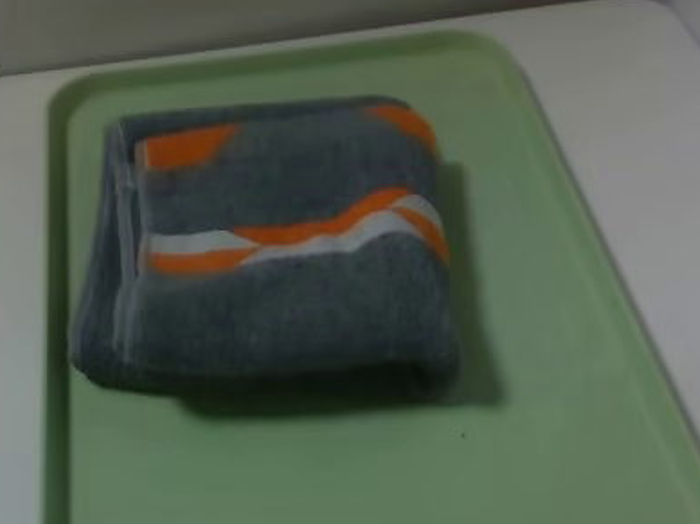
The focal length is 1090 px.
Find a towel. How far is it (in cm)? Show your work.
Location: (123, 236)
Opposite edges: (93, 248), (447, 243)
Size in pixels = √((447 − 93)² + (248 − 243)²) = 354 px
Actual size ≈ 16.4 cm
Depth = focal length × actual size ÷ size in pixels = 1090 × 16.4 ÷ 354 = 50.5 cm
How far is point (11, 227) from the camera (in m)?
0.563
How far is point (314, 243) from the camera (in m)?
0.482
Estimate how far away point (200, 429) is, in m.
0.477
